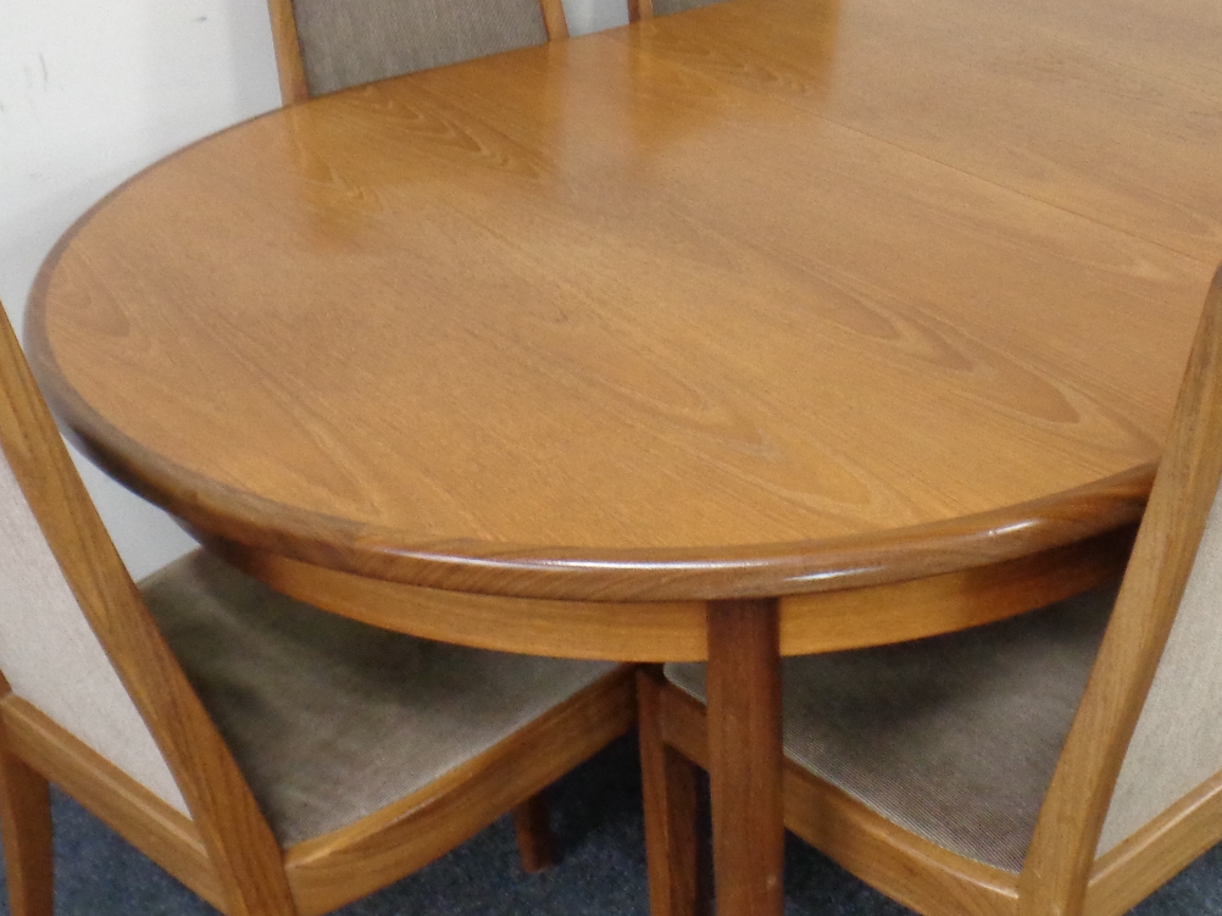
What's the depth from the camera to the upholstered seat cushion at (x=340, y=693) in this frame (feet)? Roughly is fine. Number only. 5
